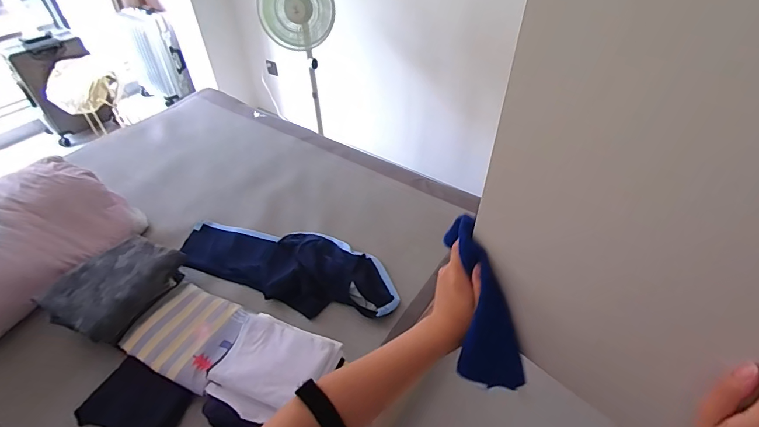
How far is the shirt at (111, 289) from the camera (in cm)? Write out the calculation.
Edge pixels: (69, 328), (158, 244)
Actual span ~ 36.6 cm
Span in pixels = sqrt((158 - 69)**2 + (328 - 244)**2) = 122 px
Focal length ~ 390 px
Depth = focal length * actual span / span in pixels = 390 * 36.6 / 122 = 117.0 cm
